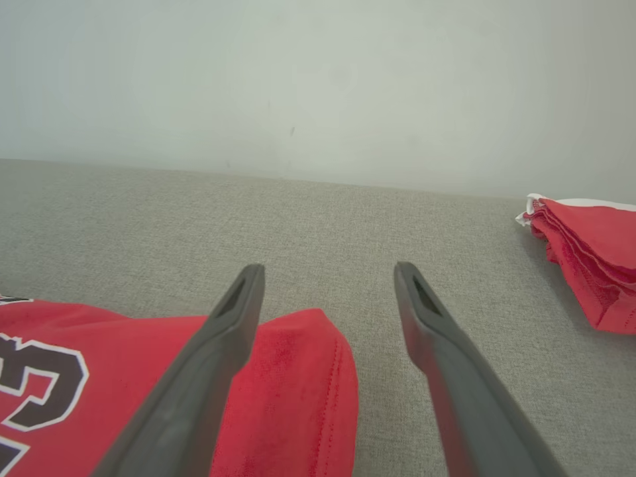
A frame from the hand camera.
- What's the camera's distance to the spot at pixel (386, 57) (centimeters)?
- Roughly 41.8 cm.
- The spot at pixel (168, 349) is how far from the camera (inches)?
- Roughly 7.1 in.
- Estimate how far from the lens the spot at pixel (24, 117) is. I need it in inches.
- Roughly 23.7 in.
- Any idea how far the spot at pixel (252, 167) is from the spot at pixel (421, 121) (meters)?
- Roughly 0.277 m.
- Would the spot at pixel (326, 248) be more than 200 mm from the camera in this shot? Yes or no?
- Yes.
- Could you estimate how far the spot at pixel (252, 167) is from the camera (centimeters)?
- Roughly 56.2 cm.
